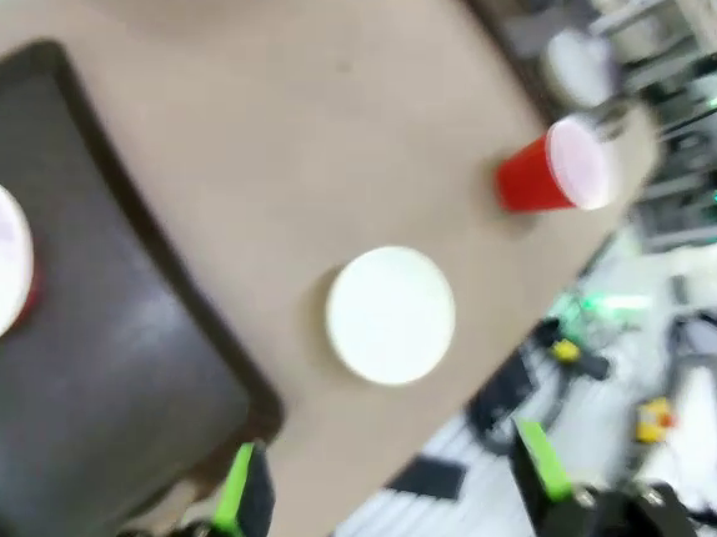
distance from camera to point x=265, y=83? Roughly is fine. 39 cm
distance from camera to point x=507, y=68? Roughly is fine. 55 cm
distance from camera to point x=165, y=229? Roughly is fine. 34 cm
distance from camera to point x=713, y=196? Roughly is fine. 175 cm
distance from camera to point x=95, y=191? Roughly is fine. 31 cm
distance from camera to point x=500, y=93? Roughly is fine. 53 cm
